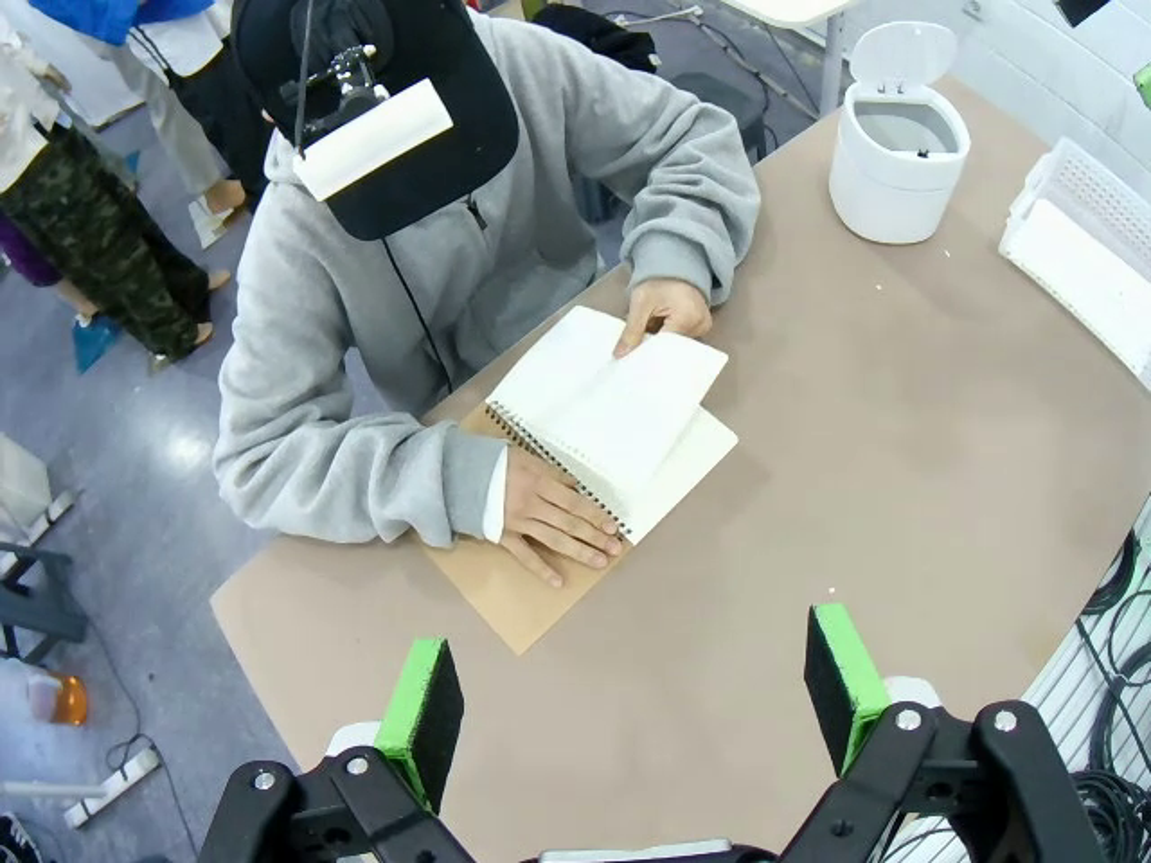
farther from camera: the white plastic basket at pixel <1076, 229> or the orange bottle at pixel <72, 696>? the orange bottle
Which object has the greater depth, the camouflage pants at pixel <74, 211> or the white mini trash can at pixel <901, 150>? the camouflage pants
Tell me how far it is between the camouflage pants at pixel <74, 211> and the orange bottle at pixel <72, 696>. approximately 1377 millimeters
